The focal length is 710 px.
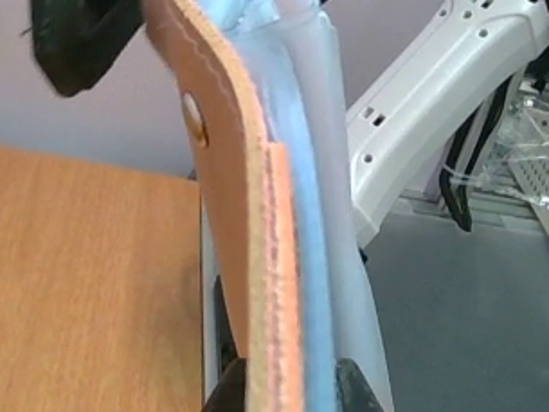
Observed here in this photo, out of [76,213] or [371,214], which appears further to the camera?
[76,213]

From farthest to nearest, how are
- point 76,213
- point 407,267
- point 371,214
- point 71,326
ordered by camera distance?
point 407,267, point 76,213, point 71,326, point 371,214

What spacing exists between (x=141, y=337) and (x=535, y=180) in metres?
0.51

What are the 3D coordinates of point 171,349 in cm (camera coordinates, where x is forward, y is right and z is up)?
(52.6, -7.5, -10.4)

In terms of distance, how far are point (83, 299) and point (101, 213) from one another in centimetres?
11.8

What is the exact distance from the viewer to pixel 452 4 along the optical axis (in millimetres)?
447

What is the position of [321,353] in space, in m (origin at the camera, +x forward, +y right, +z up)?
(0.076, 0.005, -0.015)

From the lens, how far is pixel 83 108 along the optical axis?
28.53 inches

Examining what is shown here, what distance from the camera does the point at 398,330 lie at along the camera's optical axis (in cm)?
60.6

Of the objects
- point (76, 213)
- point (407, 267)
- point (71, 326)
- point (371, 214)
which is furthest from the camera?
point (407, 267)

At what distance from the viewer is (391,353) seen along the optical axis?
57.9cm

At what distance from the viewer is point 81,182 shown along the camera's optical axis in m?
0.68

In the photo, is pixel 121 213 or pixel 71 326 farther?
pixel 121 213

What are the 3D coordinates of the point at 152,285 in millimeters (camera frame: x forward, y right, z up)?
(580, -99, -63)

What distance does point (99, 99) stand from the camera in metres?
0.72

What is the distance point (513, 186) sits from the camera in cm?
84.7

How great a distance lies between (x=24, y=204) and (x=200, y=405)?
256 millimetres

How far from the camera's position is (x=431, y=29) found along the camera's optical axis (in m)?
0.45

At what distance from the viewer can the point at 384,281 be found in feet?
2.17

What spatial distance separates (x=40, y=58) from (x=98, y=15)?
3.6 cm

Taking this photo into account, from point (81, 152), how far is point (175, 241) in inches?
7.20
